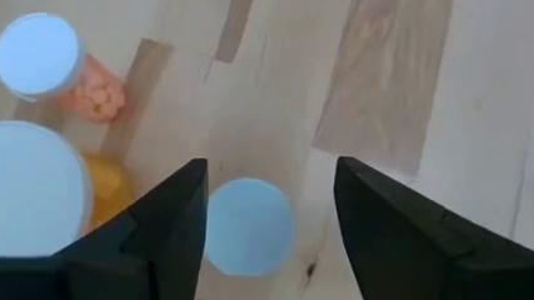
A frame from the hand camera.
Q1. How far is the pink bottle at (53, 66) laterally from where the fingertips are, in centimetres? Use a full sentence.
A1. To be in line with the pink bottle at (53, 66), the fingertips should slide 6.6 cm to the left.

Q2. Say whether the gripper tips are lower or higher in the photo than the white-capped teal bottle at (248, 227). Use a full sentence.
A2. The gripper tips are higher in the photo.

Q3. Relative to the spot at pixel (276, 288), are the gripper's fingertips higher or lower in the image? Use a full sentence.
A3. The gripper's fingertips are higher in the image.

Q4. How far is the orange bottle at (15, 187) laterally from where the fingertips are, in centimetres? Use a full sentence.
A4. To be in line with the orange bottle at (15, 187), the fingertips should slide 7.0 cm to the left.

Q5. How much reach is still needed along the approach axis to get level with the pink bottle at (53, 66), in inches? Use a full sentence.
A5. The forward distance from the fingertips along the approach axis to the pink bottle at (53, 66) is 0.9 in.

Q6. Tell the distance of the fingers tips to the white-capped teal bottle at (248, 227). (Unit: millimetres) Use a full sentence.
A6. The separation between the fingertips and the white-capped teal bottle at (248, 227) measures 16 mm.

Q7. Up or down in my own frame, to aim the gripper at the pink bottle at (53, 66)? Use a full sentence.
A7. To aim directly at the pink bottle at (53, 66), the end effector must shift, in its own frame, up.

